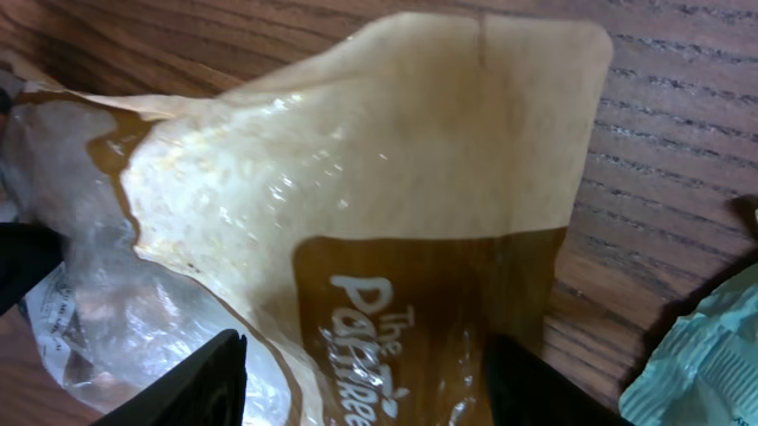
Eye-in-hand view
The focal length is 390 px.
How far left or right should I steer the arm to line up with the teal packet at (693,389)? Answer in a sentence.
The lateral move that lines the hand up with the teal packet at (693,389) is 7.3 cm right.

